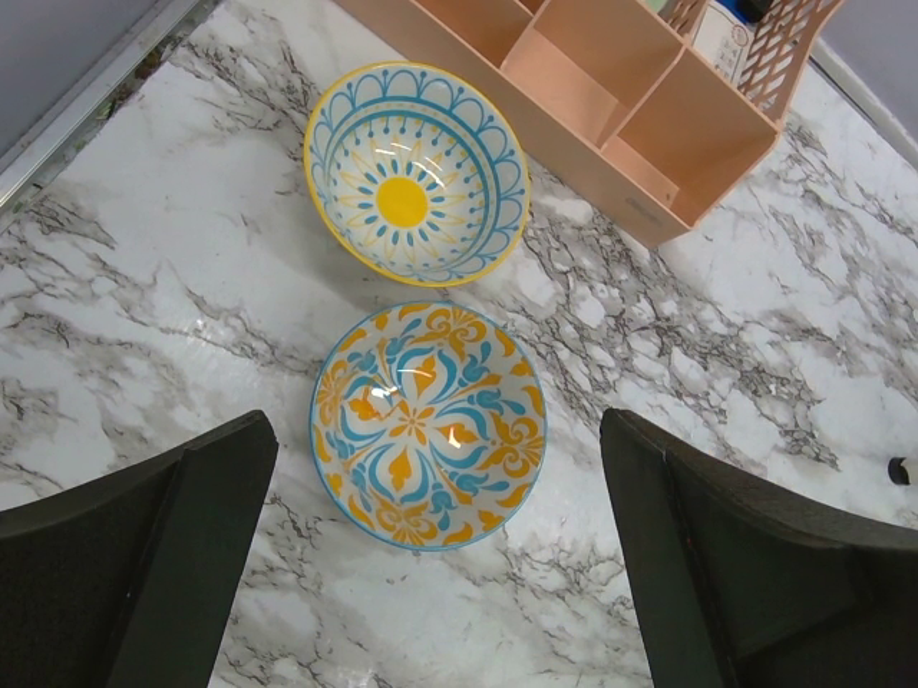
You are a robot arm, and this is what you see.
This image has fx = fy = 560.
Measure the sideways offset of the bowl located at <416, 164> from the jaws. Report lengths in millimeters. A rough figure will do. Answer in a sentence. The left-right offset of the bowl located at <416, 164> with respect to the end effector is 19 mm to the left.
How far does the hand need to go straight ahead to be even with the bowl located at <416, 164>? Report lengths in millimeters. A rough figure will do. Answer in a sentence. The remaining forward travel before the fingers are even with the bowl located at <416, 164> is 219 mm.
